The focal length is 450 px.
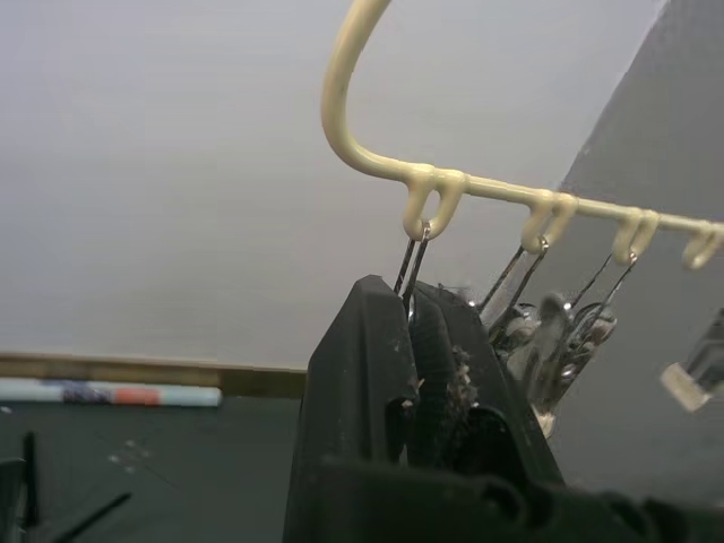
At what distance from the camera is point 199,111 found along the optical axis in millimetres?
626

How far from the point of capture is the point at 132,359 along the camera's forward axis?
2.788 feet

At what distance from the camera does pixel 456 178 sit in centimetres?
12.1

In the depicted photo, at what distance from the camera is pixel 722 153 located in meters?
0.627

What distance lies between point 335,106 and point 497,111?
0.708 meters

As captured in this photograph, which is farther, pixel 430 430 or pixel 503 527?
pixel 430 430

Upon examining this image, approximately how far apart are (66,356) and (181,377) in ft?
0.681

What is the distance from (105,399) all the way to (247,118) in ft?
1.937

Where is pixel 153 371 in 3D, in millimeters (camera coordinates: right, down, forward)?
(-411, 200, 875)

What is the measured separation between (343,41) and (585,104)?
81.6cm

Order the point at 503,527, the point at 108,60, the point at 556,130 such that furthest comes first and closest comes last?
the point at 556,130, the point at 108,60, the point at 503,527

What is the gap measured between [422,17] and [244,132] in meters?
0.303

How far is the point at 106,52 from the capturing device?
1.841 ft

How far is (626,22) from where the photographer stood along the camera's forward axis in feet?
2.309

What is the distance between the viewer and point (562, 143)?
0.808 meters

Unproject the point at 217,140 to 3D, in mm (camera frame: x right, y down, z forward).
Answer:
(-210, -189, 649)

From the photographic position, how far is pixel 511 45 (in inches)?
27.03

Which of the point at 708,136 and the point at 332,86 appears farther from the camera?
the point at 708,136

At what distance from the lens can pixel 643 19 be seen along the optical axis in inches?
27.89

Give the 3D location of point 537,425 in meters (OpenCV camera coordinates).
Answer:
(0.026, 0.023, 0.064)

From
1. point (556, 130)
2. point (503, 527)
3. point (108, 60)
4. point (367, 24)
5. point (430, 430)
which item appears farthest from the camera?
point (556, 130)

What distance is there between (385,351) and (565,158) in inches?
34.46
